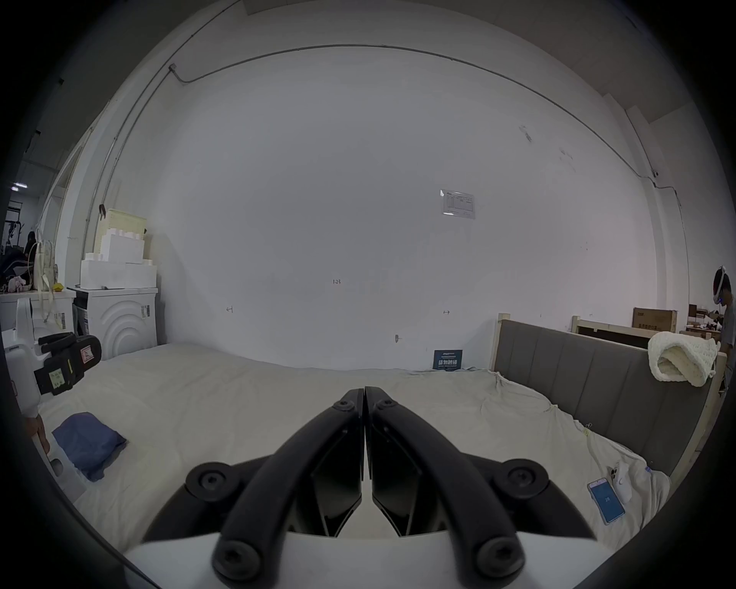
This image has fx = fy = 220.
Of the point at [375, 351] and the point at [275, 414], nearest the camera position is the point at [275, 414].
The distance between the lens and the point at [371, 224] is 113.5 cm.
From the look of it, the point at [430, 262] is 115.0 cm from the camera.
Straight-line distance, the point at [275, 414] to the point at [371, 224]: 98.9 cm.
From the viewpoint of this photo, the point at [457, 175] is 114.1 cm away.
The point at [494, 248] and the point at [430, 262] are 43.6 cm apart.
